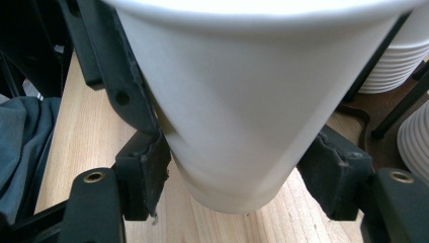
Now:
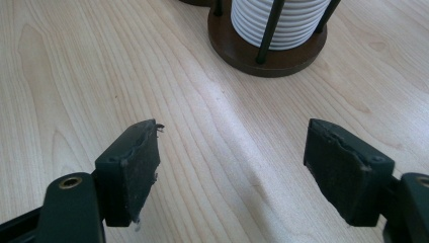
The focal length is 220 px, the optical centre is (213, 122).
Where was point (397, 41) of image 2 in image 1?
out of view
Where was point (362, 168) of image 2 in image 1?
on the gripper
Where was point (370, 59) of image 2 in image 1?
out of view
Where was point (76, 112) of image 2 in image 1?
[204, 223]
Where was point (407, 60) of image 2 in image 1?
out of view
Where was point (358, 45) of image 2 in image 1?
out of view
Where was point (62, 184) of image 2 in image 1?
on the gripper
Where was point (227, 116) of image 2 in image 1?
out of view
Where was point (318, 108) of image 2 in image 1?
out of view
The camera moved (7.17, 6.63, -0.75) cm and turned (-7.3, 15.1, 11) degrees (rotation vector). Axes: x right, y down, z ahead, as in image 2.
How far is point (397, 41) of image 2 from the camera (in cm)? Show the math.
Same point in image 1: out of view, so can't triangulate
Depth ≈ 20.4 cm
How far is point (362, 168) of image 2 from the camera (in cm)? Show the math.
Same point in image 1: it moves with the camera, so can't triangulate
Depth ≈ 6.6 cm
